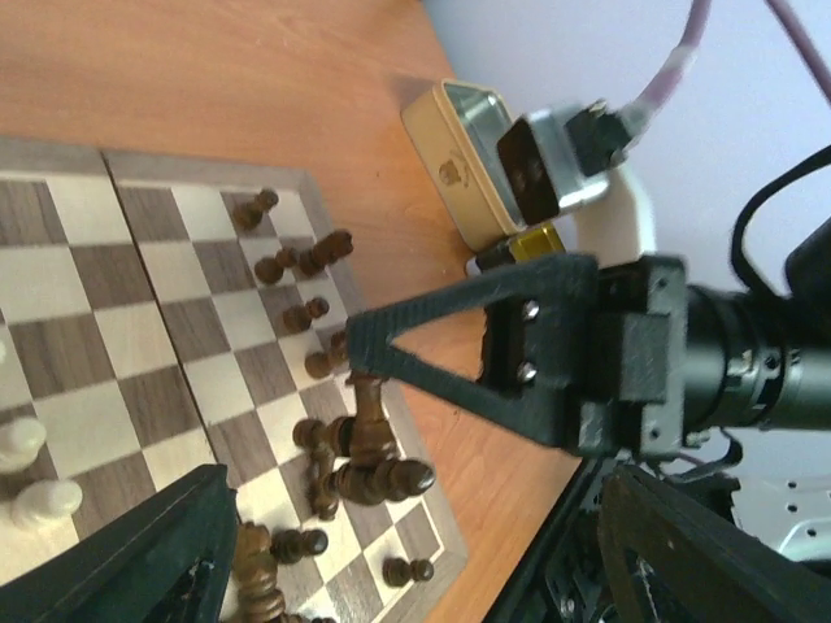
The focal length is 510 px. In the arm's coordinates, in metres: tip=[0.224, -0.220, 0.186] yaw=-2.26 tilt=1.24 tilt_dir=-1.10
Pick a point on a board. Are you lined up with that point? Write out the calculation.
Board: at (153, 360)
Spot straight below the gripper: (97, 577)
Gap right in the image ≈ -0.006 m (measured parallel to the ground, though from here the point appears right of the landing spot)
Gap up in the image ≈ 0.084 m
Image right, in the arm's axes = (cos(yaw), sin(yaw)) = (cos(-2.26), sin(-2.26)) = (-0.636, -0.772)
Image up, in the arm's axes = (-sin(yaw), cos(yaw)) = (0.772, -0.636)
Move = gap right * image right + gap up * image up = -0.006 * (-0.636, -0.772) + 0.084 * (0.772, -0.636) = (0.069, -0.049) m
Goal = tip + move = (0.224, -0.220) + (0.069, -0.049) = (0.293, -0.269) m
Length of the move = sqrt(0.069^2 + (-0.049)^2) = 0.085 m
Lined up (within 0.02 m)? 0.085 >= 0.02, so no
